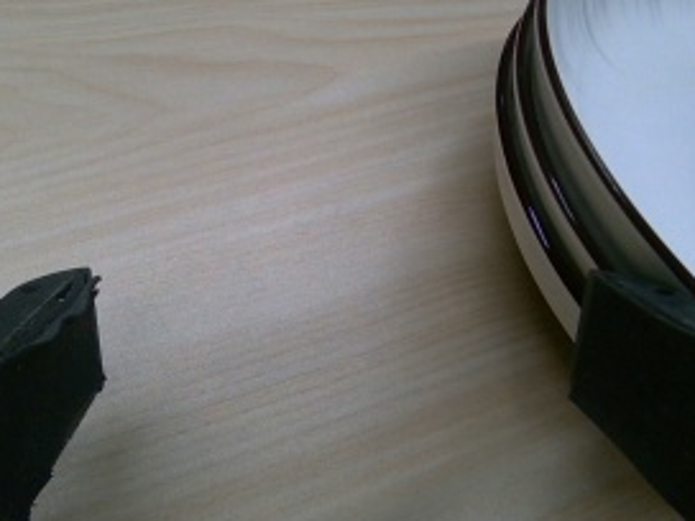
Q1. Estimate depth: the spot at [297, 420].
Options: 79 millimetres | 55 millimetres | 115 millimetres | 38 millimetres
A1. 115 millimetres

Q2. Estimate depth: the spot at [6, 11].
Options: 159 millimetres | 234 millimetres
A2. 159 millimetres

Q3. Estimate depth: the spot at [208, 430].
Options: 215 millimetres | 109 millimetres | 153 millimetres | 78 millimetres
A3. 109 millimetres

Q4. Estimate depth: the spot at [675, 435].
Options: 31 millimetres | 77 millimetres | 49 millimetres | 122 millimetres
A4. 77 millimetres

